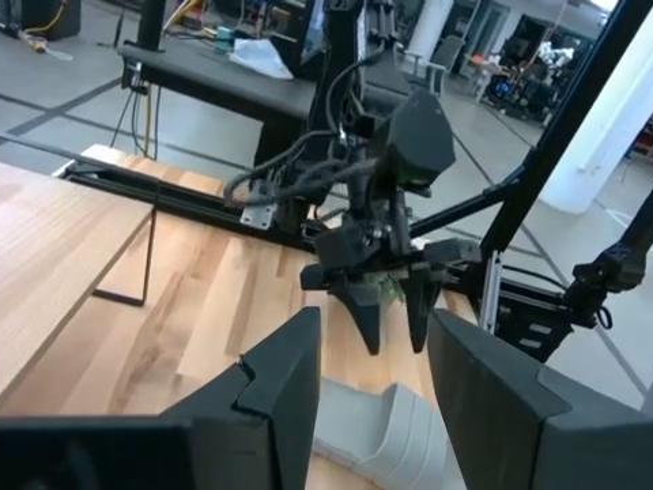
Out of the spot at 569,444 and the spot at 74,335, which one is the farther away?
The spot at 74,335.
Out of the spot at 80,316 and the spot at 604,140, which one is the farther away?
The spot at 604,140.
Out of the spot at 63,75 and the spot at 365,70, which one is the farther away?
The spot at 63,75.
